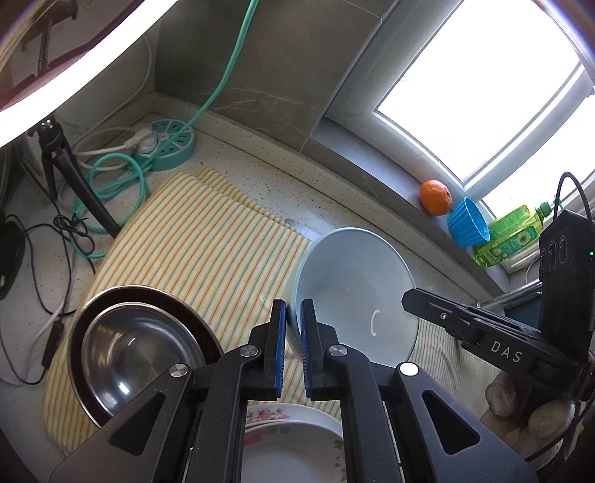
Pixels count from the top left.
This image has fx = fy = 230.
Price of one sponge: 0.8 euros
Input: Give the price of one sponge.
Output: 0.8 euros
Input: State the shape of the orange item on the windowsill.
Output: It is round, roughly like a ball.
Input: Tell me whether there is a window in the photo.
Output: Yes, there is a window at the upper right.
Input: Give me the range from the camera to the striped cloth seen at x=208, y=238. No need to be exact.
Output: The striped cloth seen at x=208, y=238 sits about 269 mm away.
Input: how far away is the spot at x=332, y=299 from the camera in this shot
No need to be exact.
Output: About 165 mm from the camera.
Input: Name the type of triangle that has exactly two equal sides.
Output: It is called an isosceles triangle.
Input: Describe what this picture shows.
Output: A black two-fingered gripper reaches over a counter with a striped cloth, metal bowls, a white bowl and floral plates, near a window with an orange item, a blue cup and a green bottle on its sill.
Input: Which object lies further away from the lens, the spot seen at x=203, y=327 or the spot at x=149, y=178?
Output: Probably the spot at x=149, y=178.
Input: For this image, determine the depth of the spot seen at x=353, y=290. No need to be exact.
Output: Maybe 172 mm.
